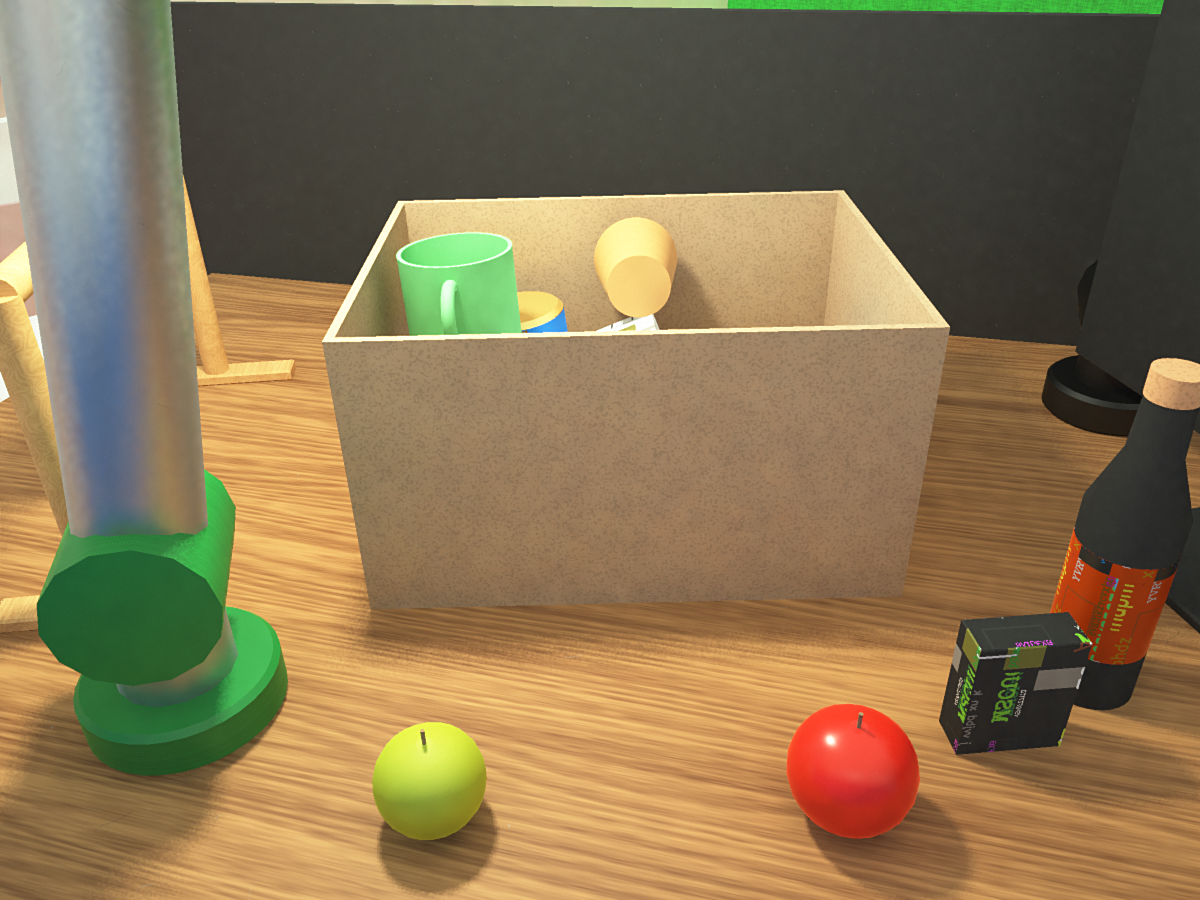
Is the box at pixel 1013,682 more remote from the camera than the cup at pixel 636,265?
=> nope
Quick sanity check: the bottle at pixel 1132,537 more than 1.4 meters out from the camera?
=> nope
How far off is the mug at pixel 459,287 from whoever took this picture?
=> 0.730 meters
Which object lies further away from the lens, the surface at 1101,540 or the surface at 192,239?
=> the surface at 192,239
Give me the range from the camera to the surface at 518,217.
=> 0.885 meters
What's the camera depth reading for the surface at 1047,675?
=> 0.579 meters
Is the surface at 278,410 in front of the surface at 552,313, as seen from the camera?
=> nope
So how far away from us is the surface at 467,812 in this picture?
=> 0.546 meters
